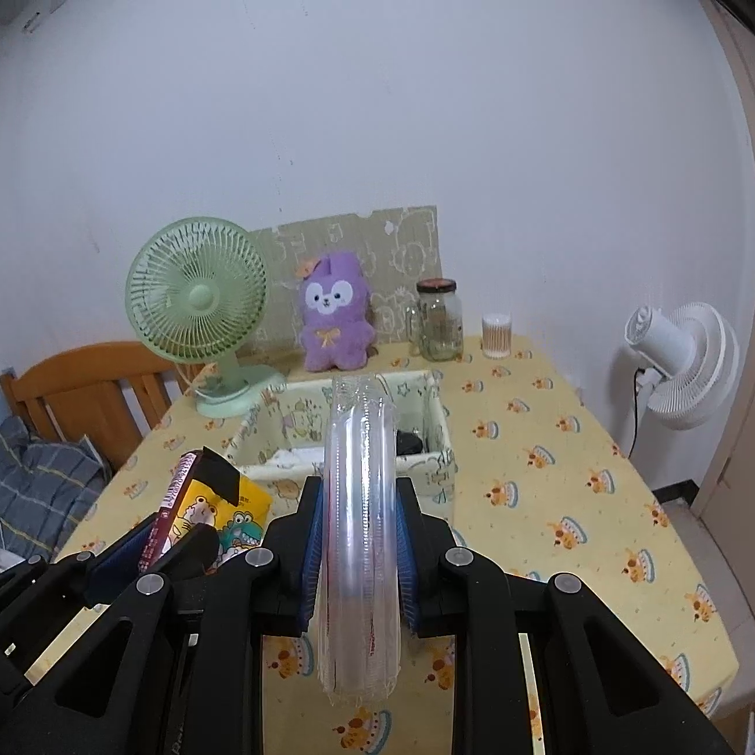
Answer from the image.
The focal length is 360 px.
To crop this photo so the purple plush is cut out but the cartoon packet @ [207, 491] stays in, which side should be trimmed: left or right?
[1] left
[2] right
[2] right
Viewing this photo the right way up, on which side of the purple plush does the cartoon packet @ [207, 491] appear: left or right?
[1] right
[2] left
[2] left
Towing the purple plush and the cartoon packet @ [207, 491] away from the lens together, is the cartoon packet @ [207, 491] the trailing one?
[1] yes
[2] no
[1] yes
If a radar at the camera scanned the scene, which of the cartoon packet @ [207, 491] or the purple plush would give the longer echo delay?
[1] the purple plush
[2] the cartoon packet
[1] the purple plush
